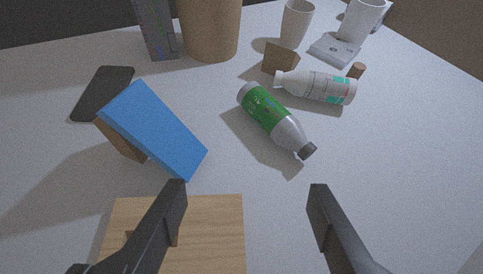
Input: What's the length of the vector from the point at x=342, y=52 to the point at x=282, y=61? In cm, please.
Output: roughly 19.1 cm
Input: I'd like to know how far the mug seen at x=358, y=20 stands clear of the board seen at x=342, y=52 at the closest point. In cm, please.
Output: roughly 1.2 cm
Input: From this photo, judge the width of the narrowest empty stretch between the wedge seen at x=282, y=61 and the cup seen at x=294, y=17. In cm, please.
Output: roughly 1.5 cm
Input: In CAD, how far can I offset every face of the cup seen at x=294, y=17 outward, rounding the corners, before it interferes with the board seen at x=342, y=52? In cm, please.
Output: roughly 2.4 cm
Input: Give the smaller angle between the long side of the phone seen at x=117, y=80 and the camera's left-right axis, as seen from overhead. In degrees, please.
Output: roughly 88°
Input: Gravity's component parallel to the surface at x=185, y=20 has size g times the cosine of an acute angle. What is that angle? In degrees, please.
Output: roughly 2°
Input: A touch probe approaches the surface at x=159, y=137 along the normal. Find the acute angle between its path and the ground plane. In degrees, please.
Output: roughly 38°
